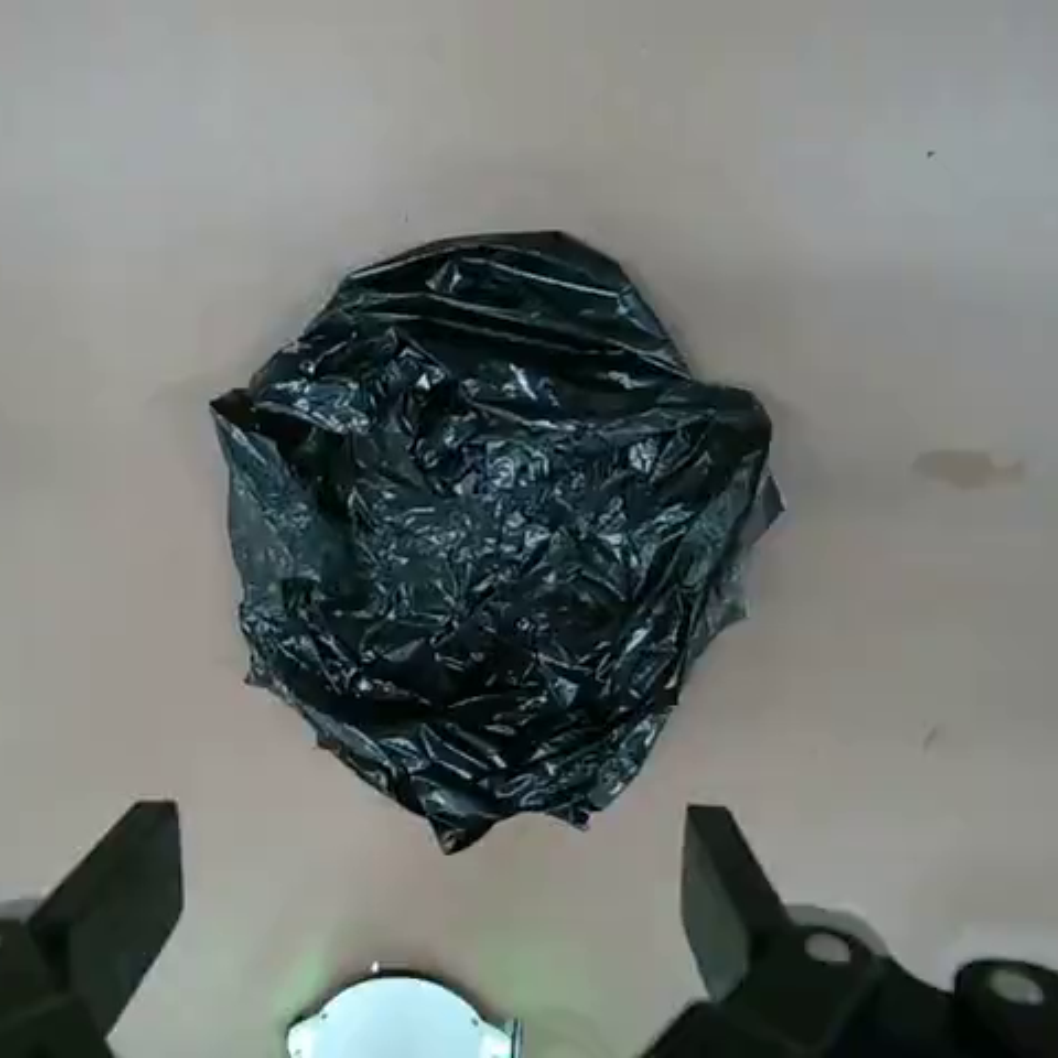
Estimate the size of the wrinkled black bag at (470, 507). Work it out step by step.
Real span ≈ 32.4 cm
Edge pixels: (296, 339), (673, 704)
Span in the image = √((673 − 296)² + (704 − 339)²) = 525 px
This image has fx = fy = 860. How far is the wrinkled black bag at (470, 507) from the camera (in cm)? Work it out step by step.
Depth = focal length × real span ÷ span in the image = 860 × 32.4 ÷ 525 = 53.1 cm
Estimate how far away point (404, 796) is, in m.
0.580
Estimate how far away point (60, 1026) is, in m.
0.076
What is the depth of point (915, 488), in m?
0.551
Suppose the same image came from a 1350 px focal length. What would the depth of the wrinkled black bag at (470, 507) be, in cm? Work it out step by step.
Depth = focal length × real span ÷ span in the image = 1350 × 32.4 ÷ 525 = 83.3 cm
